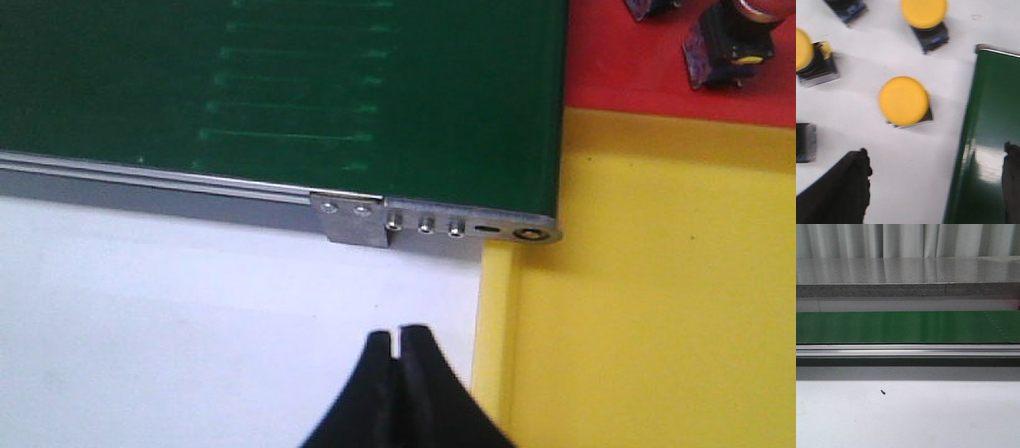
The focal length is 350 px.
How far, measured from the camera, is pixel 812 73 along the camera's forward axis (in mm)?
318

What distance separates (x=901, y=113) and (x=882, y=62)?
10.0 cm

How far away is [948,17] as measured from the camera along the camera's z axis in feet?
1.13

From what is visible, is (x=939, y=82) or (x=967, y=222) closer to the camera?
(x=967, y=222)

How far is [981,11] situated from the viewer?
1.123 feet

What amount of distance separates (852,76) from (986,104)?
5.73 inches

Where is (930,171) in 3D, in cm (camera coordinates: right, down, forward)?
(2.1, 5.5, 33.0)

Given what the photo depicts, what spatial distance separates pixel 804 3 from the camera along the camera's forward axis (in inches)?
14.29

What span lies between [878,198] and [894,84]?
121mm

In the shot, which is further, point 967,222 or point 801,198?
point 967,222

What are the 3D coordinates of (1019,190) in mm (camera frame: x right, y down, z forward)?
(34, 24, 107)

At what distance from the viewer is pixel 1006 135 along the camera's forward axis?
0.26 meters

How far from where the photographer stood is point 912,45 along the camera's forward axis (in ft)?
1.13

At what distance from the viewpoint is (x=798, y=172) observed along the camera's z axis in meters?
0.34

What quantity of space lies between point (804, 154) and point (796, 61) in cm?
8.7

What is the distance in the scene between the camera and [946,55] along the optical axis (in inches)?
13.42

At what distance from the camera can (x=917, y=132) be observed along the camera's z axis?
1.100ft

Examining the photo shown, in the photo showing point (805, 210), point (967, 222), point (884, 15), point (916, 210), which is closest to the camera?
point (805, 210)

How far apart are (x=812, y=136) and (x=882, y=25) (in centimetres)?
12.7

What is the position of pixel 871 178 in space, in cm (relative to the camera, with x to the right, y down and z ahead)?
(-3.4, 6.2, 33.5)

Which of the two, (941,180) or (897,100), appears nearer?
(897,100)

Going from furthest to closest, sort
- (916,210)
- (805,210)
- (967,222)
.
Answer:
1. (916,210)
2. (967,222)
3. (805,210)

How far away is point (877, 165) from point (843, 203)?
24.0cm
